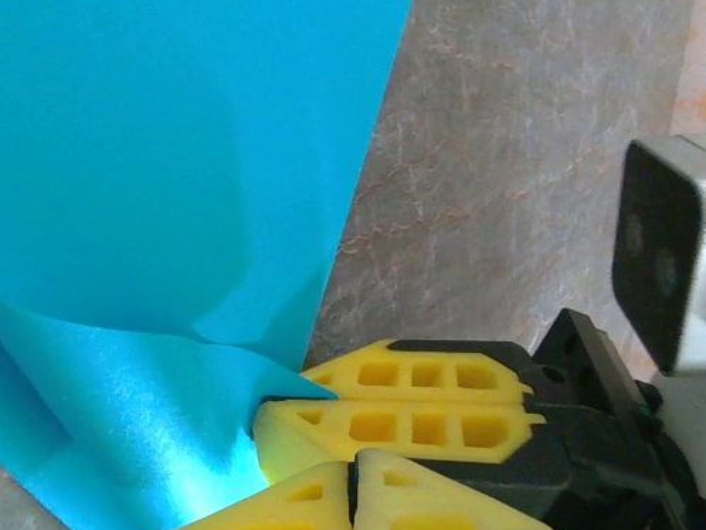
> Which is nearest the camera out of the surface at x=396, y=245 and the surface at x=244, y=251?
The surface at x=244, y=251.
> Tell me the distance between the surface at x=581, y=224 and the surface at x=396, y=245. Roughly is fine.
212 millimetres.
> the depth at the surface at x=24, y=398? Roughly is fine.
94 millimetres.
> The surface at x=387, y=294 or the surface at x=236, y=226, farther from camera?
The surface at x=387, y=294.
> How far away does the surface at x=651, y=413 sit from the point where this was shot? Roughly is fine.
134 millimetres.
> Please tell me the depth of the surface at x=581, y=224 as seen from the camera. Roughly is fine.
348 millimetres.
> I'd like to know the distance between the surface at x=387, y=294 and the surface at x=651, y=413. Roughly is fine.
83 millimetres.
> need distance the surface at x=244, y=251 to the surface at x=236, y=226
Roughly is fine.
6 millimetres.
